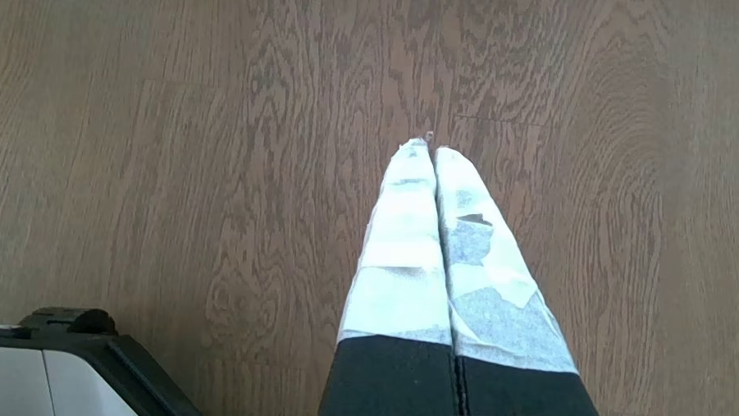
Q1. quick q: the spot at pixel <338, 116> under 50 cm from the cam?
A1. Nope.

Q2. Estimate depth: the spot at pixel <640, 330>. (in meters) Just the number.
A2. 0.649

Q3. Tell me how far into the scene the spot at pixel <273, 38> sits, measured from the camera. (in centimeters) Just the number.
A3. 69.0

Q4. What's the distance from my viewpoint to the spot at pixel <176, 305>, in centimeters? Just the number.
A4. 65.9

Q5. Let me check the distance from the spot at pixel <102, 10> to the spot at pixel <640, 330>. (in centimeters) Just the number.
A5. 81.1

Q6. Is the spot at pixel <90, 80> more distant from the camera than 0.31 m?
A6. Yep.

